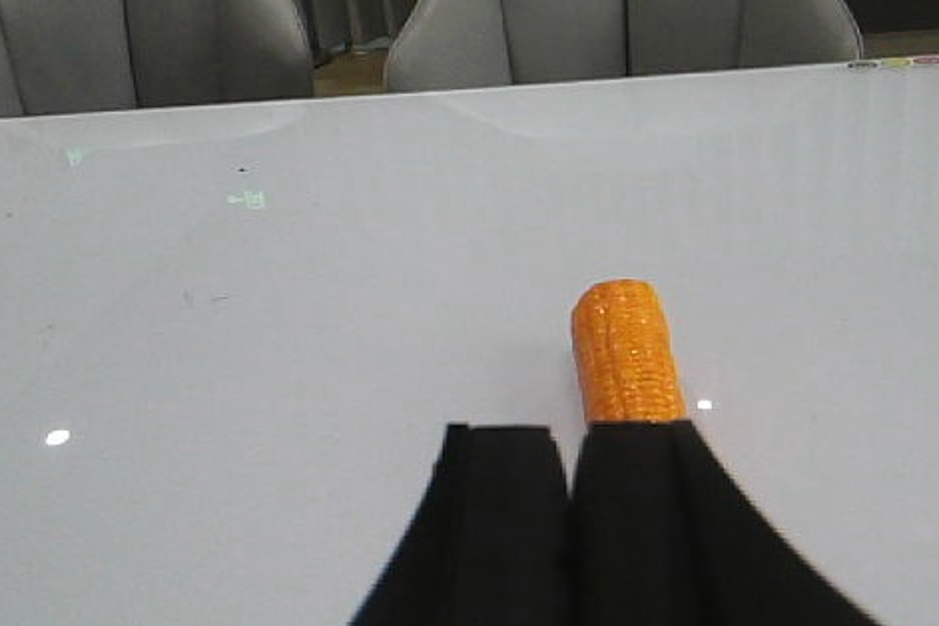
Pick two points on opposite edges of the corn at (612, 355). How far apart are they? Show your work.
True size ≈ 4.0 cm
Opposite edges: (577, 362), (669, 345)
Size in pixels = √((669 - 577)² + (362 - 345)²) = 94 px
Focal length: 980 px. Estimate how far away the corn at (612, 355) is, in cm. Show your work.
Distance from the camera = focal length · true size / size in pixels = 980 · 4.0 / 94 = 41.7 cm
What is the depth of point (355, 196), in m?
0.703
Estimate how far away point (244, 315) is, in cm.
55.3
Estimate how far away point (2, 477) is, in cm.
43.5
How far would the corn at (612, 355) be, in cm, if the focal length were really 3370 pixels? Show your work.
Distance from the camera = focal length · true size / size in pixels = 3370 · 4.0 / 94 = 143.4 cm
